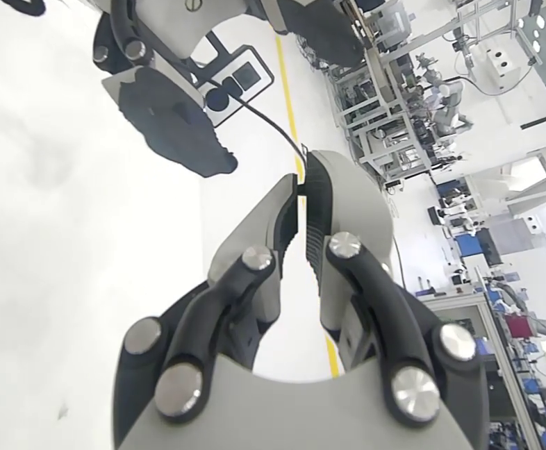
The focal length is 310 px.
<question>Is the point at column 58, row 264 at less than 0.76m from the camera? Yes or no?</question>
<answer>yes</answer>
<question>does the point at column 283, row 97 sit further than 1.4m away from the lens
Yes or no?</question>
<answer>yes</answer>
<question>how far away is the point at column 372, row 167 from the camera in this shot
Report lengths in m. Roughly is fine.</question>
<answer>4.3m</answer>
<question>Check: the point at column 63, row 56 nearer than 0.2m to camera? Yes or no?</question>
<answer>no</answer>
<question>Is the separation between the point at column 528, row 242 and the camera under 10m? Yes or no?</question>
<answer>yes</answer>
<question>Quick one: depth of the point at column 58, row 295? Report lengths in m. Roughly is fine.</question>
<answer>0.4m</answer>
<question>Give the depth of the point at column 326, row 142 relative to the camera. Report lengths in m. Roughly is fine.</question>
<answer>3.2m</answer>
